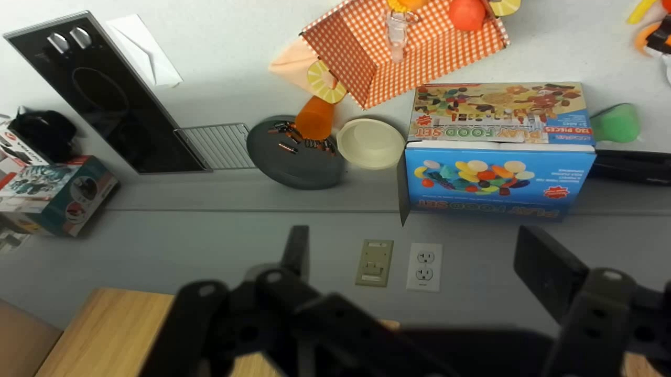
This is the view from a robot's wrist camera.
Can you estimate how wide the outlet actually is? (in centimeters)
I'd estimate 6.8 centimeters.
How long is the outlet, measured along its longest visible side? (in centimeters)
10.7 centimeters.
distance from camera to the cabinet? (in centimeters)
I'd say 49.8 centimeters.
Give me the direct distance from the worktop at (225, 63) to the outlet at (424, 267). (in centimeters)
Looks like 62.4 centimeters.
